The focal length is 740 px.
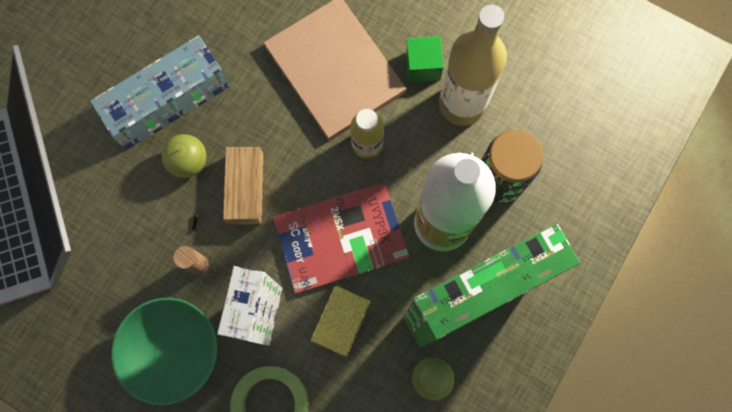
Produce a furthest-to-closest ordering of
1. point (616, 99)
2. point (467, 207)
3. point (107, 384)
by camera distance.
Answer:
point (616, 99) → point (107, 384) → point (467, 207)

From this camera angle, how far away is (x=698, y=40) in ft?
3.970

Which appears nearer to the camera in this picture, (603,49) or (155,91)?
(155,91)

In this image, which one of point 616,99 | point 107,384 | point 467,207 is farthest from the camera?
point 616,99

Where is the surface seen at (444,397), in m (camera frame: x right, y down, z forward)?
(0.115, 0.282, 1.093)

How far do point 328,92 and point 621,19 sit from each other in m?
0.499

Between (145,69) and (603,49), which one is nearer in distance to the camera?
(145,69)

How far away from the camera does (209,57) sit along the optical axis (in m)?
1.135

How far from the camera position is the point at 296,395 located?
42.21 inches

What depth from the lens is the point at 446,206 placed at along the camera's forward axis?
898 mm

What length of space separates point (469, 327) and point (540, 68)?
17.10 inches

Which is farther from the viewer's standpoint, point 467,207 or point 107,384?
point 107,384

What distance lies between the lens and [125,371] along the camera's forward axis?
107.1cm

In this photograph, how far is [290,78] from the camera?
1181mm

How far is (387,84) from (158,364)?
553mm

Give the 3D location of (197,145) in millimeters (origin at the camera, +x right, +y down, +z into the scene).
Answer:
(-257, -93, 1127)

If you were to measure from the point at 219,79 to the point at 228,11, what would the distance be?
0.482ft

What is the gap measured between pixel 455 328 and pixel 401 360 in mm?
301

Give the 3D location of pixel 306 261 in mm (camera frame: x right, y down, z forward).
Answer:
(-90, 85, 1126)

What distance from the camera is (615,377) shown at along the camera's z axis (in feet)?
5.757

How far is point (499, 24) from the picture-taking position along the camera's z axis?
89.4 centimetres

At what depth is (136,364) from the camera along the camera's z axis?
1.090 metres

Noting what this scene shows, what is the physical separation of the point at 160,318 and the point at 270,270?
0.583 feet
